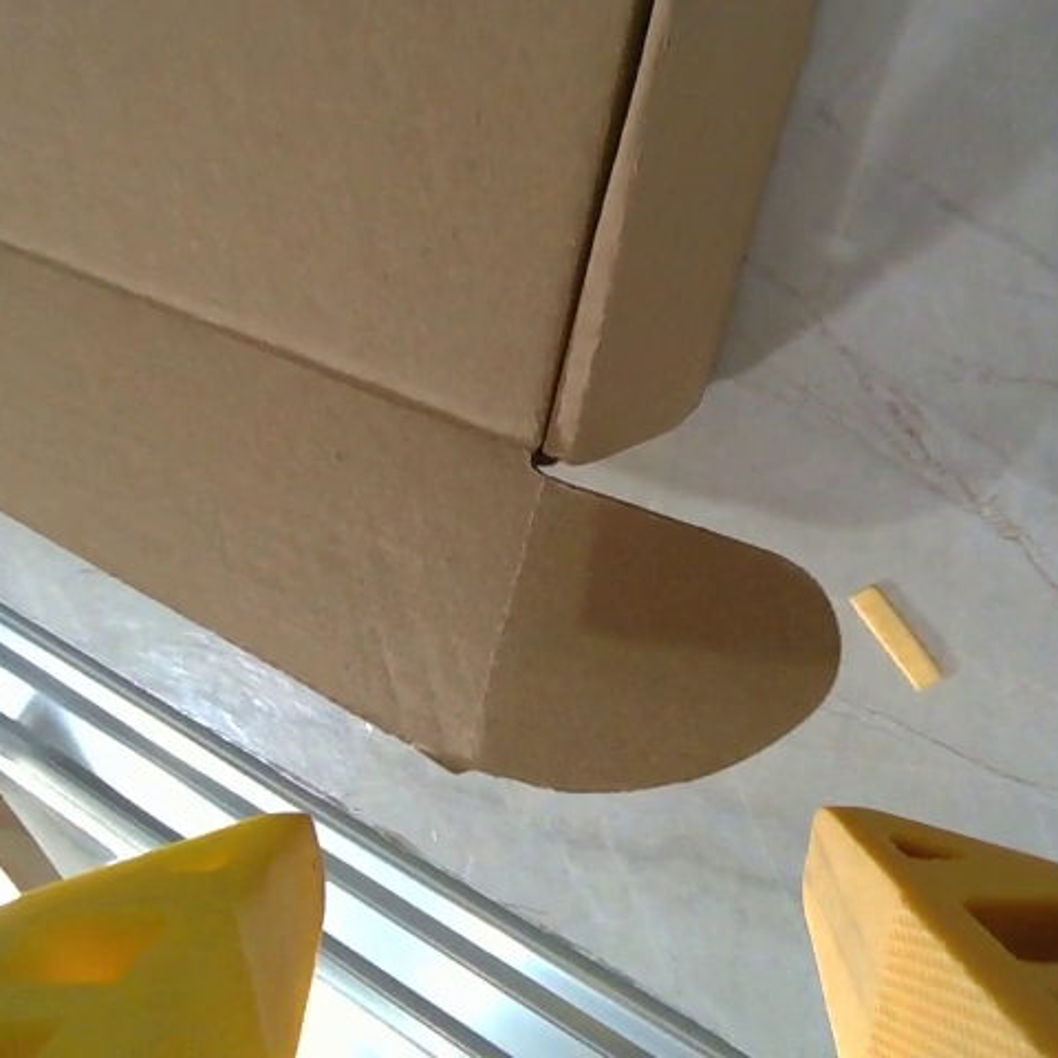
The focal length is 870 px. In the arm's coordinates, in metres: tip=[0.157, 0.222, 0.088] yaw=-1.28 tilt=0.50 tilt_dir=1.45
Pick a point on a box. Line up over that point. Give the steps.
Box: pixel (261, 285)
Spot straight below the gripper: (649, 745)
Gap right in the image ~ -0.059 m
Gap up in the image ~ 0.060 m
Image right, in the arm's axes = (cos(yaw), sin(yaw)) = (cos(-1.28), sin(-1.28)) = (0.287, -0.958)
Image up, in the arm's axes = (-sin(yaw), cos(yaw)) = (0.958, 0.287)
Move = gap right * image right + gap up * image up = -0.059 * (0.287, -0.958) + 0.060 * (0.958, 0.287) = (0.041, 0.074) m
Target = tip + move = (0.157, 0.222) + (0.041, 0.074) = (0.198, 0.296) m
Distance to move = sqrt(0.041**2 + 0.074**2) = 0.085 m
Lined up already (within 0.02 m)? 0.085 >= 0.02, so no
